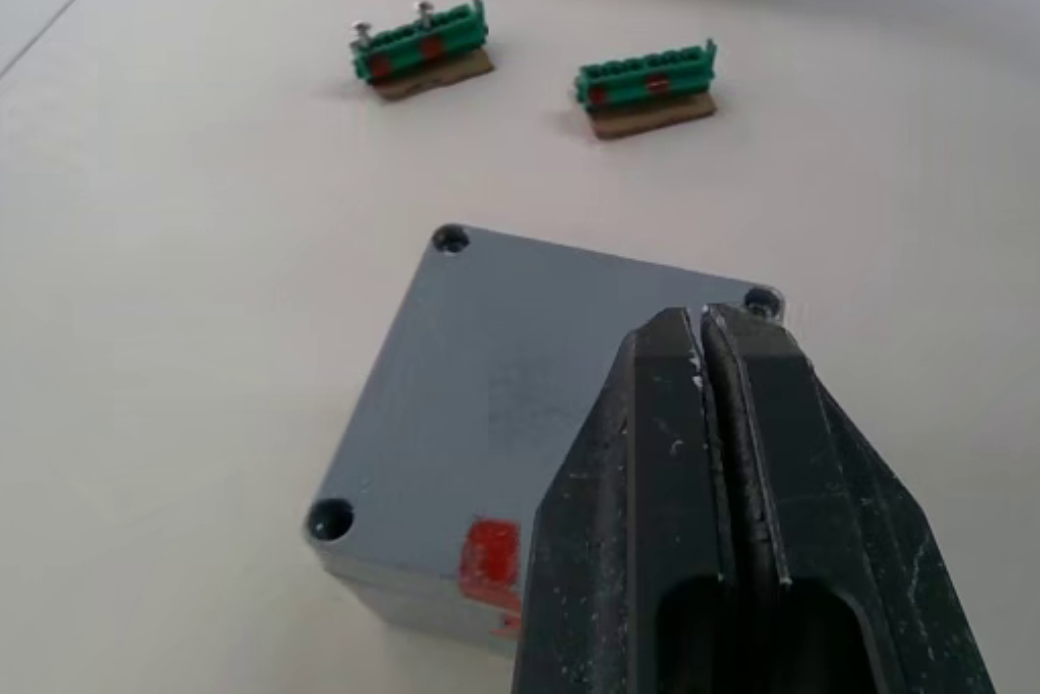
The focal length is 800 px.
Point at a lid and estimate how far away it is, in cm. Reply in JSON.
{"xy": [558, 393], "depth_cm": 13.5}
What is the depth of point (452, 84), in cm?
25.4
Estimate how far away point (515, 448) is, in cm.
12.9
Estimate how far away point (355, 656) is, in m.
0.151
